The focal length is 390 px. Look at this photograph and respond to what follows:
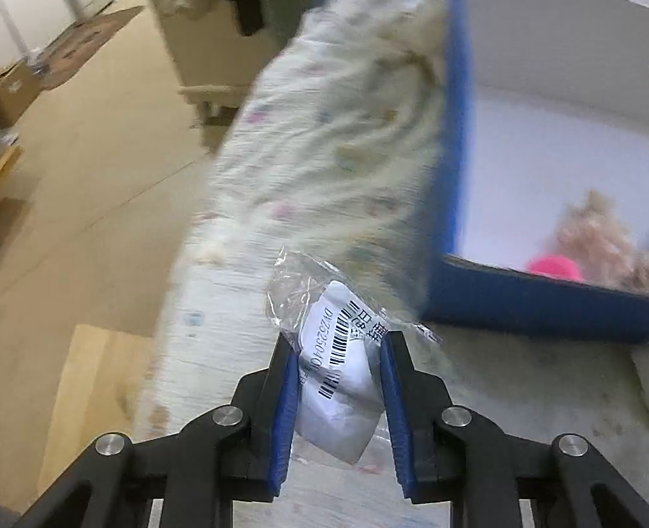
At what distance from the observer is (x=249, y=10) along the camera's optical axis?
2.180 ft

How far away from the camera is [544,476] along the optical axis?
63 millimetres

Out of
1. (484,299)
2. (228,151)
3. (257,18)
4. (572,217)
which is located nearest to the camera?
(484,299)

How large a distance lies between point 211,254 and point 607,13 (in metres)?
0.356

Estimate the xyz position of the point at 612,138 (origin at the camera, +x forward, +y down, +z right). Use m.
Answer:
(0.271, -0.109, 0.259)

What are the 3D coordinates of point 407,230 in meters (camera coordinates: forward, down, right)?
(0.266, -0.023, 0.057)

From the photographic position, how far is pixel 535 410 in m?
0.204

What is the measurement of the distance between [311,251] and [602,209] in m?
0.211

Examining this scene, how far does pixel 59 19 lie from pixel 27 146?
1.259 metres

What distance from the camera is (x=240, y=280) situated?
0.264 meters

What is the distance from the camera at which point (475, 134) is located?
0.295 meters

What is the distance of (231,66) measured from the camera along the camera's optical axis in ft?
2.807

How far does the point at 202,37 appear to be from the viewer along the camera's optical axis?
2.584 feet

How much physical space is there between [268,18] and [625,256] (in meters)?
0.571

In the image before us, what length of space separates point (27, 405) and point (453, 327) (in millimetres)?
1006

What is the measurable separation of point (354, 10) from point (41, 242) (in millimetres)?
1089

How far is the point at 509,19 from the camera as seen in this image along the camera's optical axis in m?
0.235

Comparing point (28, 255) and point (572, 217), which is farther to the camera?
point (28, 255)

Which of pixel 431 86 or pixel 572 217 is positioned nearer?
pixel 572 217

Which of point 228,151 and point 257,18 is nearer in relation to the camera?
point 228,151

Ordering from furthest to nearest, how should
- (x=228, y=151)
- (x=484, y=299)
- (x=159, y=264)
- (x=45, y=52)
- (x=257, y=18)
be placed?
(x=45, y=52), (x=159, y=264), (x=257, y=18), (x=228, y=151), (x=484, y=299)

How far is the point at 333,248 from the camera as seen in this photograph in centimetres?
26.8

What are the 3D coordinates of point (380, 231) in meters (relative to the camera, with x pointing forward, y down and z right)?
(0.268, -0.022, 0.038)
